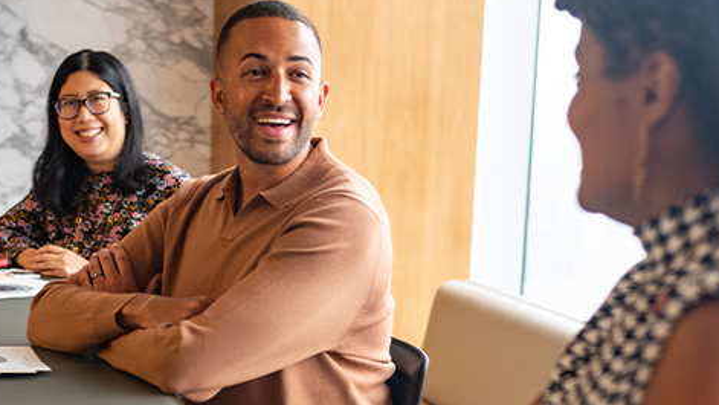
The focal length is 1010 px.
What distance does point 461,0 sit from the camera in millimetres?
4202

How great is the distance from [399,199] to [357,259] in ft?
8.44

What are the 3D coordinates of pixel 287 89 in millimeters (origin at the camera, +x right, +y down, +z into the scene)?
(-135, -211, 1890)

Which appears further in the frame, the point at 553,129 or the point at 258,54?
the point at 553,129

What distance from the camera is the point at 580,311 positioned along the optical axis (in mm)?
3348

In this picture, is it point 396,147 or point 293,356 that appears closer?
point 293,356

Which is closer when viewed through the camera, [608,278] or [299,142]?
[299,142]

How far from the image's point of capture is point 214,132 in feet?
15.8

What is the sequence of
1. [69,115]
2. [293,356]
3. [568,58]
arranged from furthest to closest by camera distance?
[568,58], [69,115], [293,356]

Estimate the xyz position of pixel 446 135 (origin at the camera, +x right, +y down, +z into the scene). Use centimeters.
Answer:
(35, -28, 422)

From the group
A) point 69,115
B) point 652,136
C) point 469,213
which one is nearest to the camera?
point 652,136

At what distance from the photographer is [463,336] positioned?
2.72 m

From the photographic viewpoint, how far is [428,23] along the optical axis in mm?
4163

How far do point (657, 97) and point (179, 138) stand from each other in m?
4.20

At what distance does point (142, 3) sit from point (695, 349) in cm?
434

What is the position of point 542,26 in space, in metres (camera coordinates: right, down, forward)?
(0.71, -0.69, 4.06)

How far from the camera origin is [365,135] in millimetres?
4117

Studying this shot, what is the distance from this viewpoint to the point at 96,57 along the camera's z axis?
290 centimetres

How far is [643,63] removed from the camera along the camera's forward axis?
30.6 inches

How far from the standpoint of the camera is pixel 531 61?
4.14 m

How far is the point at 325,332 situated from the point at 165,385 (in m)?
0.28

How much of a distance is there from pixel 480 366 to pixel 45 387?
1.44 meters

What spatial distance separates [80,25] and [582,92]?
4.14m
